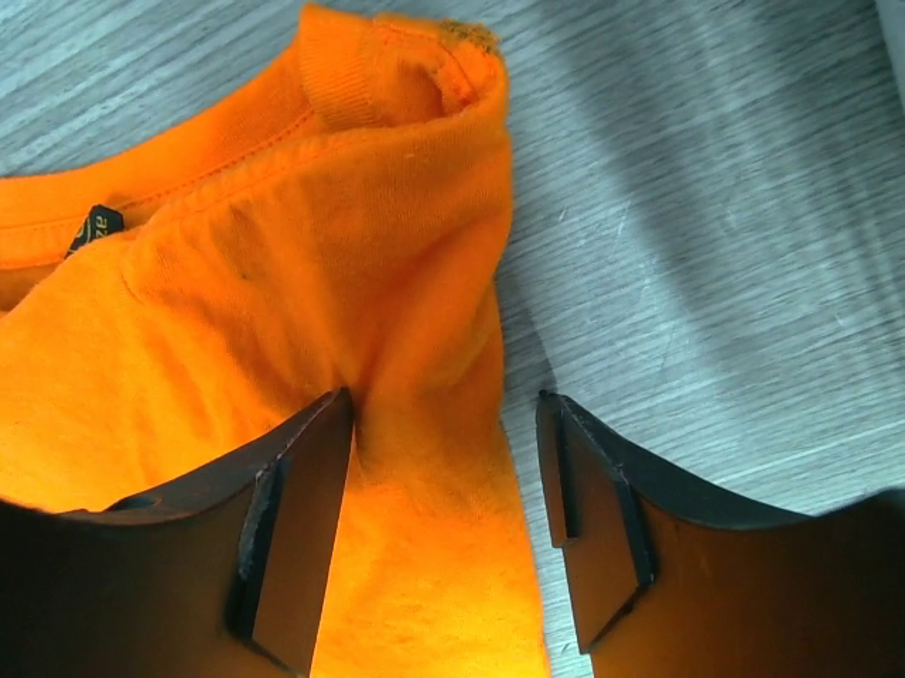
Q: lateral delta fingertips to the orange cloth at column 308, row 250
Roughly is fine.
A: left 3 centimetres
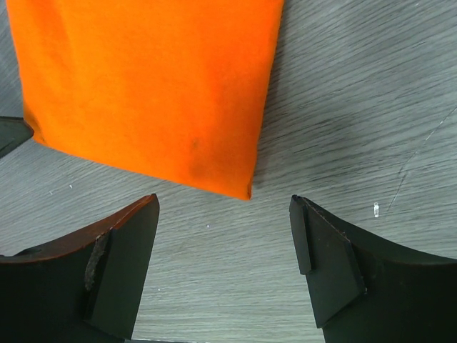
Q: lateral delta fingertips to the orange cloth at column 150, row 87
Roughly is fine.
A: left 5 centimetres
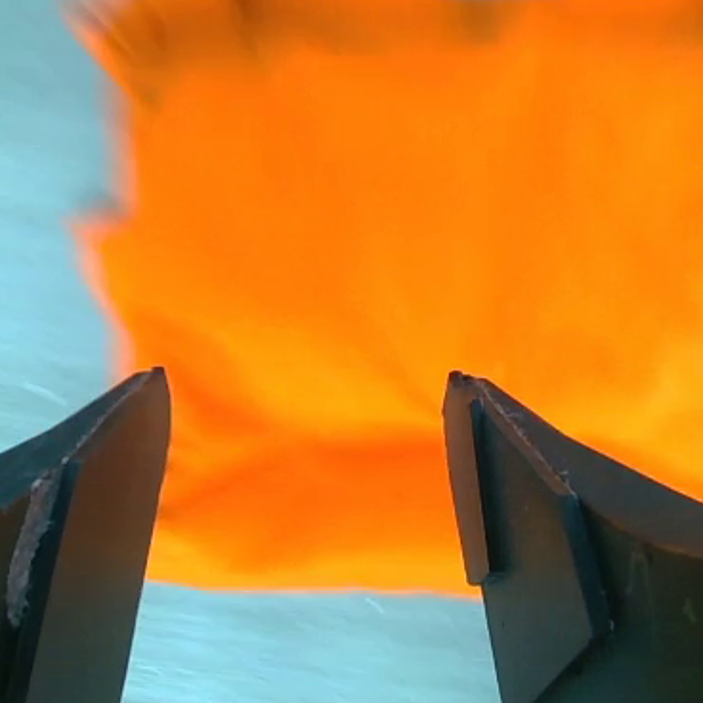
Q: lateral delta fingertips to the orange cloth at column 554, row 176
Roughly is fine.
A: right 7 centimetres
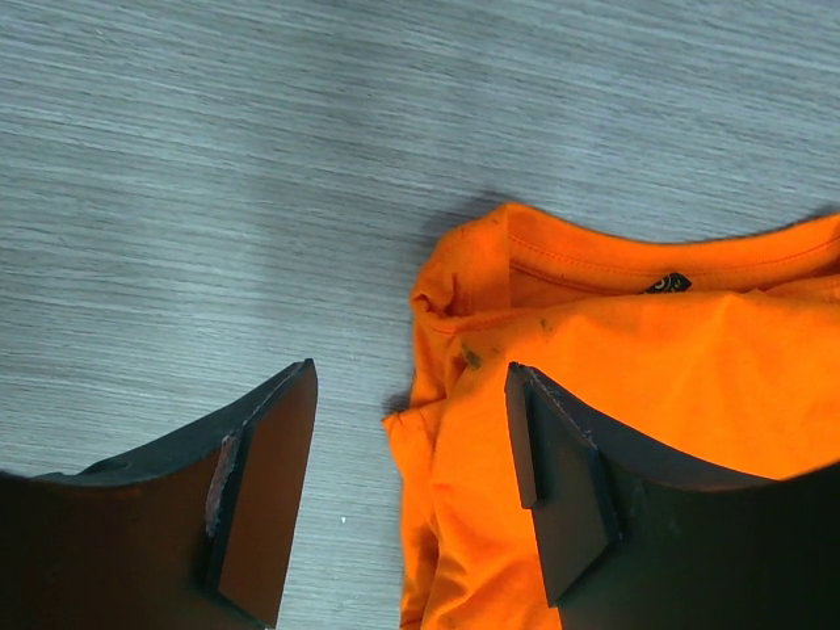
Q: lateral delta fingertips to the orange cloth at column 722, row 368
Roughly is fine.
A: right 12 centimetres
